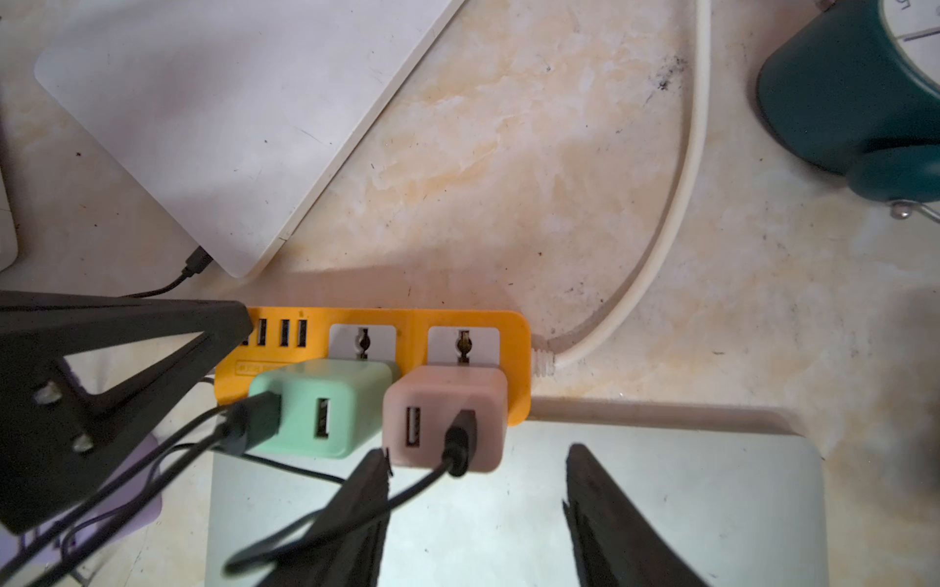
how far forward along the tool axis is the alarm clock near x=850, y=82 relative to the finger tips
Measure in cm.
Answer:
The forward distance from the fingertips along the gripper's pointing direction to the alarm clock near x=850, y=82 is 9.3 centimeters.
Sideways and up-down adjustment to point the claw at the alarm clock near x=850, y=82 in cm?
Answer:
Depth aside, aligning with the alarm clock near x=850, y=82 needs a move of 15.2 centimeters to the right and 9.8 centimeters up.
